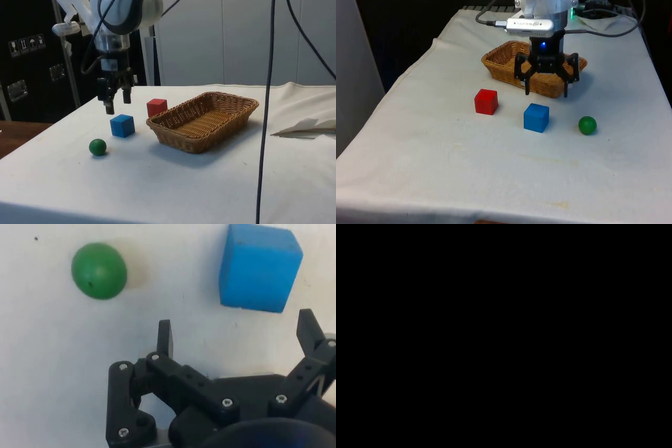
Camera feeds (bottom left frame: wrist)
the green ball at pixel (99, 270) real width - 0.043 metres.
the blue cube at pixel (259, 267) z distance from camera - 0.256 metres.
